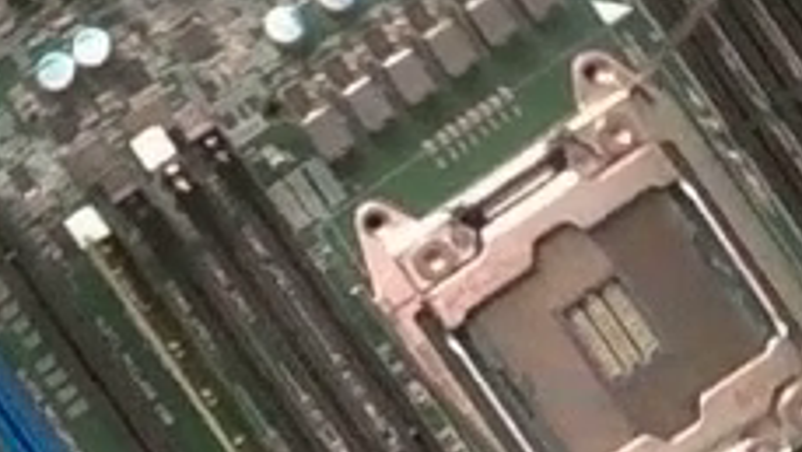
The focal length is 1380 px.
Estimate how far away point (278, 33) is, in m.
0.287
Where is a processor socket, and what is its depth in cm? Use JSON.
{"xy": [600, 303], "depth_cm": 29.3}
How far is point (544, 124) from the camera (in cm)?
29.4
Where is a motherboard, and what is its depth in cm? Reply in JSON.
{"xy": [411, 282], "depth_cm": 29.4}
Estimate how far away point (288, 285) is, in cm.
29.7
